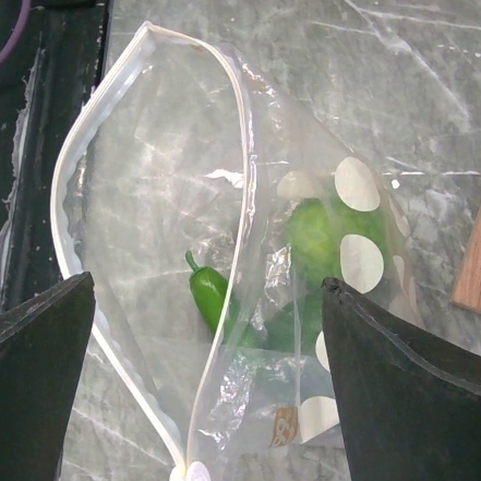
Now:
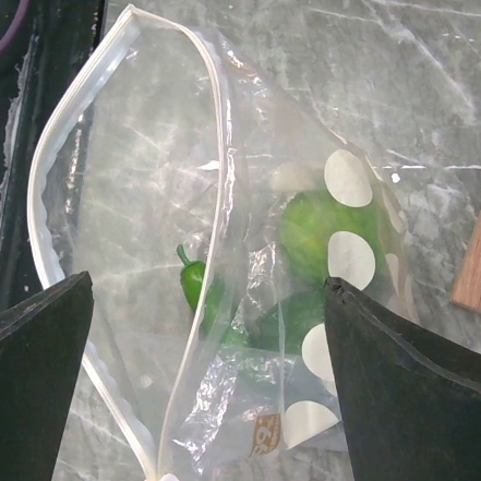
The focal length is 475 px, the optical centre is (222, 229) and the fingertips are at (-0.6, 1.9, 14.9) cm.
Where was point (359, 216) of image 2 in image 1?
[366, 221]
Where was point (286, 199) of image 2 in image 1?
[290, 205]
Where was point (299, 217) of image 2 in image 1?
[308, 222]
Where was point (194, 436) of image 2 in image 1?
[219, 427]
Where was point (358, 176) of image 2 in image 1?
[366, 182]
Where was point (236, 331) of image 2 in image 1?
[256, 329]
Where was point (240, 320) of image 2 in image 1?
[259, 317]
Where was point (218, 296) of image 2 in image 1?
[241, 298]
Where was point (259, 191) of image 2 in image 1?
[276, 200]
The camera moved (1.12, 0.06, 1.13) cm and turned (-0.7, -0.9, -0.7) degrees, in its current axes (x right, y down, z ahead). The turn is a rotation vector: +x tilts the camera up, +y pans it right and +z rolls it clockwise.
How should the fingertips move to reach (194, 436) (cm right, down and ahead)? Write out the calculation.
Same point in image 1: (219, 427)
Lens distortion: small
Corrected for the turn = (219, 427) rotated by (0.7, 0.9, 0.7) degrees = (224, 420)
Disparity in x = 224 - 194 = 30 px
Pixels from centre = 224 - 222 = 2 px
Depth = (focal length * move right - pixels from centre * move ahead) / disparity = (475 * 1.12 - 2 * 1.13) / 30 = (532 - 2.26) / 30 = 529.74 / 30 = 17.7 cm
Right of the camera = (x - centre x) * depth / focal length = (194 - 222) * 17.7 / 475 = -1.0 cm
Down from the camera = (y - centre y) * depth / focal length = (436 - 229) * 17.7 / 475 = 7.7 cm
Offset = (right, down, depth) - fingertips = (-1.0, 7.7, 17.7) - (-0.6, 1.9, 14.9) = (-0.4, 5.8, 2.8) cm
Would closing now pinch that exact spot? no
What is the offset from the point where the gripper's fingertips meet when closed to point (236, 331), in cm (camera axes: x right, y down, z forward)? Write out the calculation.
Same point in image 1: (256, 329)
Lens distortion: small
Corrected for the turn = (256, 329) rotated by (0.7, 0.9, 0.7) degrees = (262, 324)
Disparity in x = 262 - 236 = 26 px
Pixels from centre = 262 - 222 = 40 px
Depth = (focal length * move right - pixels from centre * move ahead) / disparity = (475 * 1.12 - 40 * 1.13) / 26 = (532 - 45.2) / 26 = 486.8 / 26 = 18.7 cm
Right of the camera = (x - centre x) * depth / focal length = (236 - 222) * 18.7 / 475 = 0.6 cm
Down from the camera = (y - centre y) * depth / focal length = (331 - 229) * 18.7 / 475 = 4.0 cm
Offset = (right, down, depth) - fingertips = (0.6, 4.0, 18.7) - (-0.6, 1.9, 14.9) = (1.2, 2.1, 3.8) cm
Would closing now pinch that exact spot? no
